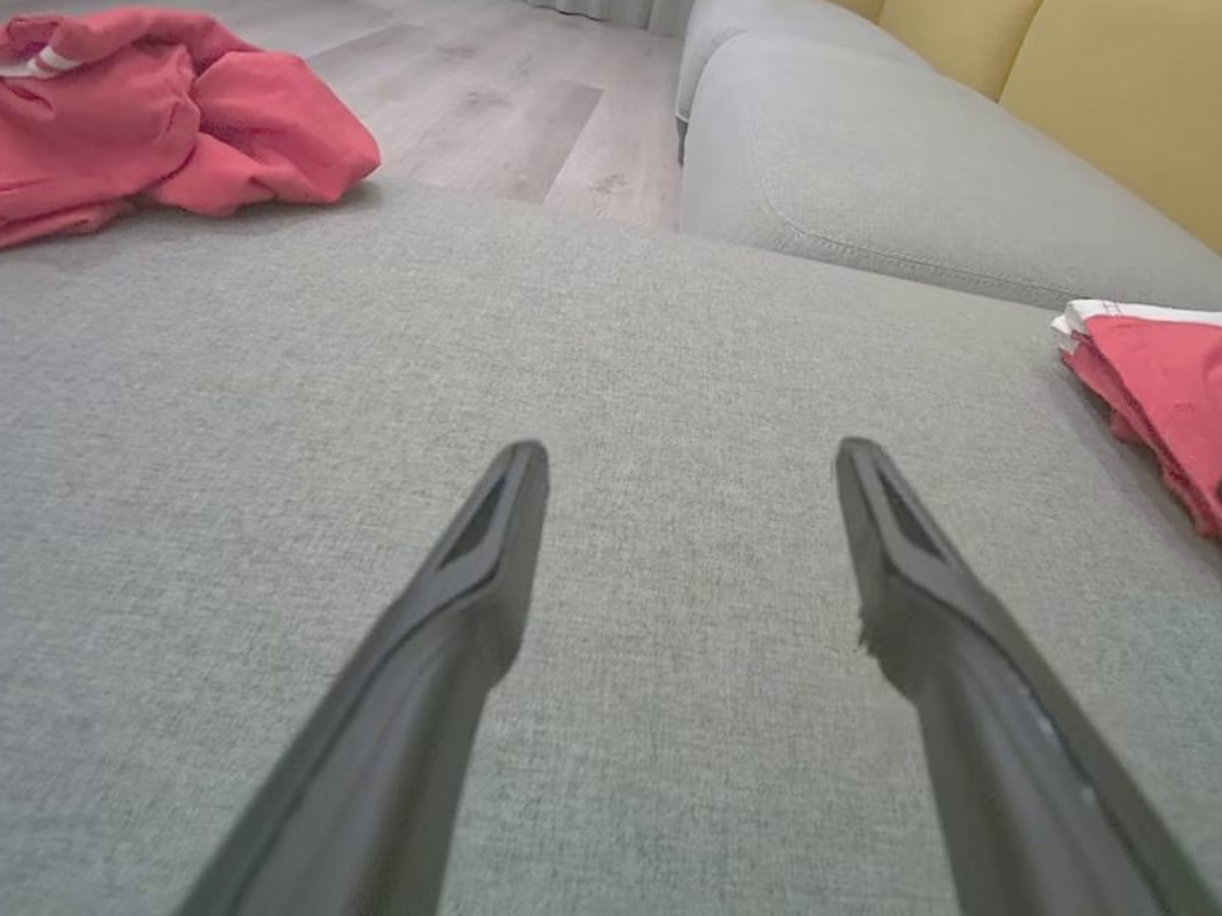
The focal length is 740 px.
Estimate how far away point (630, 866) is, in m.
0.14
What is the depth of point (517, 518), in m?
0.09
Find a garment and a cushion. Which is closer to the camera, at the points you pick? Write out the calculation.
Garment: pixel (44, 118), depth ≈ 26.6 cm
Cushion: pixel (865, 168), depth ≈ 69.9 cm
Compare the depths: 26.6 < 69.9
Closer: garment
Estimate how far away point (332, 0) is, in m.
2.50
